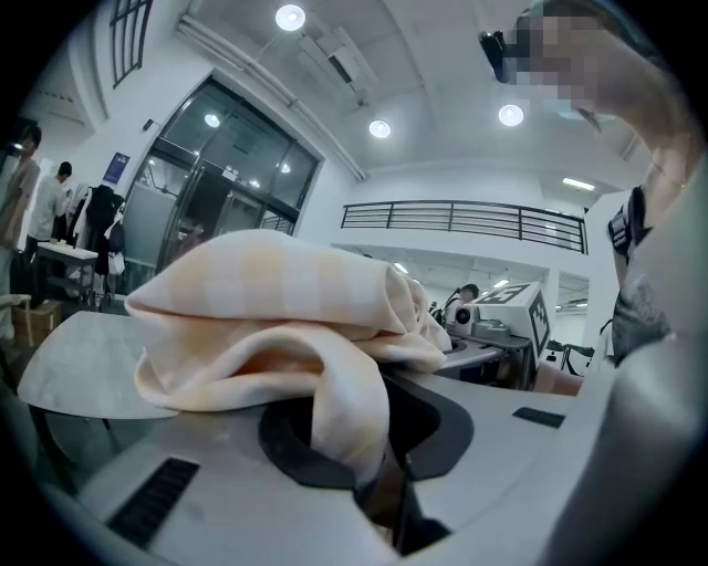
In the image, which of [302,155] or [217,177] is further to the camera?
[302,155]

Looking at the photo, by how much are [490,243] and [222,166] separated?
5.523m

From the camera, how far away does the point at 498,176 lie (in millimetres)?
2826

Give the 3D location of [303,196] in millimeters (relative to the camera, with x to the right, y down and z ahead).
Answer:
(-1428, -2277, 4040)

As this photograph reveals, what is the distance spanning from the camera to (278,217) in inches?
143.83

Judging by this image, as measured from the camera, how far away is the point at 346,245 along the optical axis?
15.292 ft

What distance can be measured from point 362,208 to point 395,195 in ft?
3.309

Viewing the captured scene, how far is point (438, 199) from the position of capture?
3503 millimetres

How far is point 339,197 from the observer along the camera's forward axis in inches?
182.46

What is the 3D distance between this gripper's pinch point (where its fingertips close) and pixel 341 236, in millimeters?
4783

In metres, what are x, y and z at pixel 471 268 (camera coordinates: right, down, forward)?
(2.844, -0.344, 3.693)

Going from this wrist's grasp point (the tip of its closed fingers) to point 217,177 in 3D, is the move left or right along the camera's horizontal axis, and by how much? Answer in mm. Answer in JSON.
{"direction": "left", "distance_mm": 2630}

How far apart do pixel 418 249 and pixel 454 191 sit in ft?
5.533

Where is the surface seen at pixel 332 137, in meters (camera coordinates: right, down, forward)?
(-0.633, -3.645, 3.420)

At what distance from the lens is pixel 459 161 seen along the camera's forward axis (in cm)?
333.8

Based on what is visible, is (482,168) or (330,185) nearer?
(482,168)

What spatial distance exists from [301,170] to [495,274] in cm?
570.8

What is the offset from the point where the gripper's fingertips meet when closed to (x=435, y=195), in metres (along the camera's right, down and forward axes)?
(1.865, -2.151, 3.451)

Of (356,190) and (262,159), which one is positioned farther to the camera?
(356,190)

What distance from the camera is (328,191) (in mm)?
4267

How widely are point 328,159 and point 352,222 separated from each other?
1.924 meters

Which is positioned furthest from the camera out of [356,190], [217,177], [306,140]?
[356,190]

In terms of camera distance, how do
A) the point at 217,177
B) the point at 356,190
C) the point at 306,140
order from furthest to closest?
the point at 356,190 > the point at 306,140 > the point at 217,177

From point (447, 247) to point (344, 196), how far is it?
3.351 m

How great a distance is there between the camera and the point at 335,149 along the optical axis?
3.820m

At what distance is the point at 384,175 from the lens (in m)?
4.424
